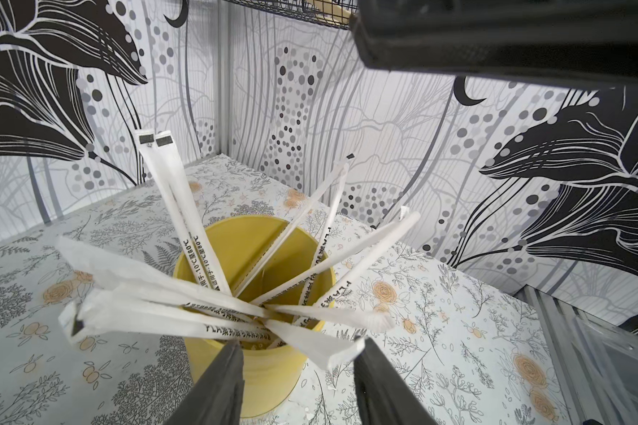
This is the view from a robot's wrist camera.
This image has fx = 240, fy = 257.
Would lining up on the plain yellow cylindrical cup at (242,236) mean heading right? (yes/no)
no
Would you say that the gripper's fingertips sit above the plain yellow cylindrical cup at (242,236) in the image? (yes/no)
no
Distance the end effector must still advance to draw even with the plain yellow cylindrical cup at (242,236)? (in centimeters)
12.4
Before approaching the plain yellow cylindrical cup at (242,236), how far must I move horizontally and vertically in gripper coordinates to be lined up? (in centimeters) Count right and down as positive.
(-4.8, 3.1)
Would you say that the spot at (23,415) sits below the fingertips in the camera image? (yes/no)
yes
